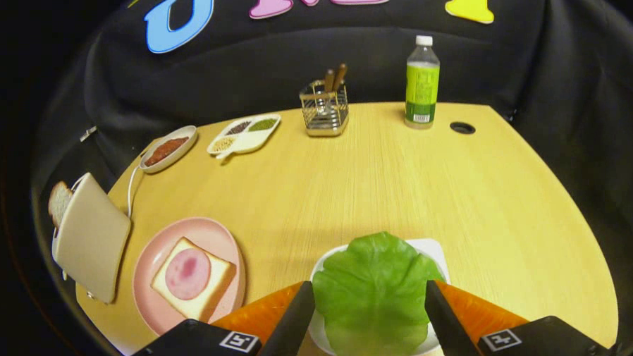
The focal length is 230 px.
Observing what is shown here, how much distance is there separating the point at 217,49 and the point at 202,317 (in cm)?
72.8

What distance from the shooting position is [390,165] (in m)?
0.35

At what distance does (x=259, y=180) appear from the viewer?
0.39 m

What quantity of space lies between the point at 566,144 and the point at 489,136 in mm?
456

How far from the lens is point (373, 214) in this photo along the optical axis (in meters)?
0.27

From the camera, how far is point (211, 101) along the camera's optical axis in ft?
2.23

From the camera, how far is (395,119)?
482mm

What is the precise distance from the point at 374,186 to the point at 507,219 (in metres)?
0.19

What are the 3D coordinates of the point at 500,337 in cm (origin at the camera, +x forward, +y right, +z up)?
(4.2, 6.1, -6.6)

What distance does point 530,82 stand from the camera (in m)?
0.48

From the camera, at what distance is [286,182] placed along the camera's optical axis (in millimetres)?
366

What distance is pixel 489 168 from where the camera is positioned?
29.1 centimetres

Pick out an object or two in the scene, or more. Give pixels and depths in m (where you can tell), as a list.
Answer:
- greens [374, 300]
- slice [59, 201]
- pink plate [156, 266]
- toaster [91, 238]
- white tray [435, 252]: 0.201 m

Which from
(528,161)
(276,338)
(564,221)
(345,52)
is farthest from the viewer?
(345,52)

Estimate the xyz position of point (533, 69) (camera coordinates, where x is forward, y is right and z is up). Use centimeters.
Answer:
(44.1, 69.9, 47.5)

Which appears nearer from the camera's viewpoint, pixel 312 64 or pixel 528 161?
pixel 528 161

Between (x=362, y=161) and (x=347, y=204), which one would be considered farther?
(x=362, y=161)

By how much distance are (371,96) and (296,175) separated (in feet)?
1.37
